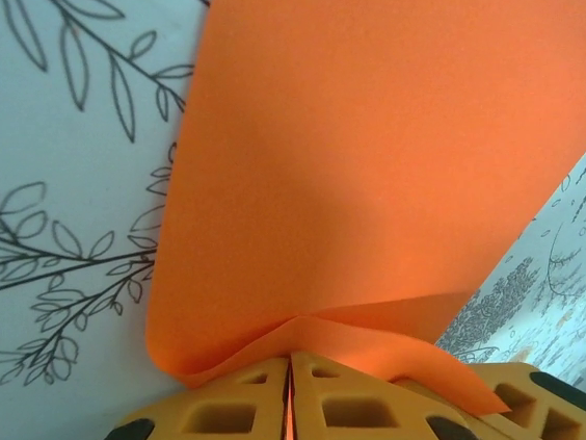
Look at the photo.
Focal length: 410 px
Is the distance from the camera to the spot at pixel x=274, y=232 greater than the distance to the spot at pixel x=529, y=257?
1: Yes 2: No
2
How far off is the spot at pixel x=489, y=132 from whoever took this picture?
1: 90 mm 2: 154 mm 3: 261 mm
1
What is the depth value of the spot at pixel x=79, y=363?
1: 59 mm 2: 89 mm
1
